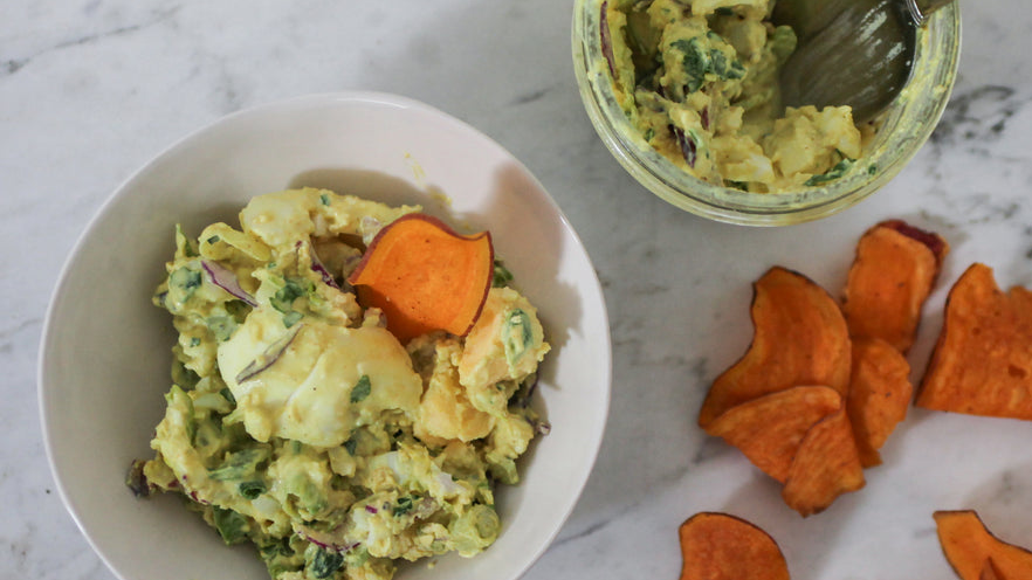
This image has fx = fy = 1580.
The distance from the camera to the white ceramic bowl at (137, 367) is 37 cm.
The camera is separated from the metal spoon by 38 cm.
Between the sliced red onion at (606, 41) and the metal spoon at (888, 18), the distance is 7 cm.
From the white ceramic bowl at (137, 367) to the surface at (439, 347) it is 7 cm.
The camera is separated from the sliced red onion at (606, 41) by 38 cm.
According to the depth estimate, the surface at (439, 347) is 37 cm from the camera.
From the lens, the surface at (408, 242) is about 36 cm away.
